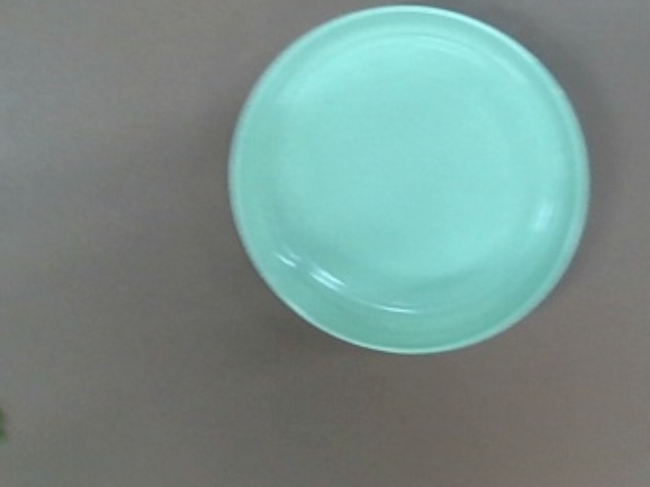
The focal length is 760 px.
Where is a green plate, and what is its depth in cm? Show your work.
Position in the image: (409, 178)
Edge pixels: (228, 180), (588, 180)
Span in the image = 588 − 228 = 360 px
Real span ≈ 20.0 cm
Depth = focal length × real span ÷ span in the image = 760 × 20.0 ÷ 360 = 42.2 cm
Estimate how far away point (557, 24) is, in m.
0.410
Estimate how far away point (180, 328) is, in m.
0.487
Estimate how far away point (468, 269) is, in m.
0.457
